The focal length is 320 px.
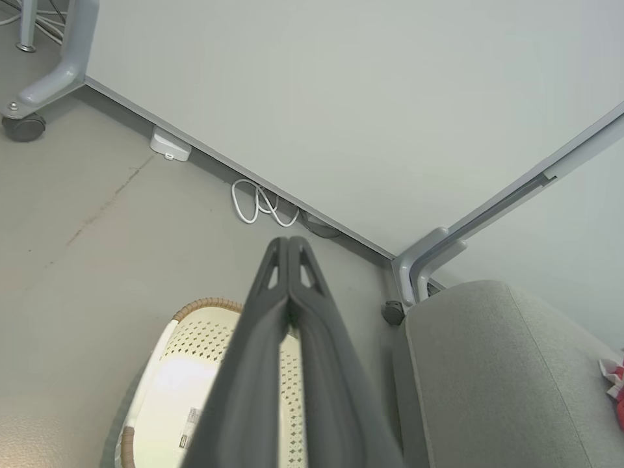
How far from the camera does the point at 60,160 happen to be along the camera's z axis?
0.569 m

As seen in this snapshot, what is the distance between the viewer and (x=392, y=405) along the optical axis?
0.703 metres

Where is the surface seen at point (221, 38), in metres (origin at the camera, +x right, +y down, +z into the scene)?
(-0.173, -0.375, 0.581)

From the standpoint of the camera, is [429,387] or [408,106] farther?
[408,106]

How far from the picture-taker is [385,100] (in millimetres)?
650

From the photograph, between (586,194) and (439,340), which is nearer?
(439,340)

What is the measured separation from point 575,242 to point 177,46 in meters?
1.096

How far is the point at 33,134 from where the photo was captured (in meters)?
0.548

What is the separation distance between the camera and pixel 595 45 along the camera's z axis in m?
0.560

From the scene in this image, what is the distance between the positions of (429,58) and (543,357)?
550 millimetres

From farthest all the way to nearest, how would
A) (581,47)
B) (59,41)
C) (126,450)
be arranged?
(59,41) → (581,47) → (126,450)

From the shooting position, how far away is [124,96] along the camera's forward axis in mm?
664

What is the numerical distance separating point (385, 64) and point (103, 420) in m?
0.735

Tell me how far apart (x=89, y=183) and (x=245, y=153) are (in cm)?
33.2

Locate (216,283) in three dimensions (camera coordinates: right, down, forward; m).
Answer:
(-0.189, 0.098, 0.620)

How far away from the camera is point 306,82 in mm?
631

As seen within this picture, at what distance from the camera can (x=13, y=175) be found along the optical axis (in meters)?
0.501

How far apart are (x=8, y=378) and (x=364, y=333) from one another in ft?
2.198

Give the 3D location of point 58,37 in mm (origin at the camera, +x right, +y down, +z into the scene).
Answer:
(-675, -525, 766)

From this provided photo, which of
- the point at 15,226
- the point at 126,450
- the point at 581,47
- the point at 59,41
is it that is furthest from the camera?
the point at 59,41

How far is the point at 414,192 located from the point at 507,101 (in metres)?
0.271

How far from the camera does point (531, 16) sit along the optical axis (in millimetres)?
537

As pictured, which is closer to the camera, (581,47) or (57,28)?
(581,47)
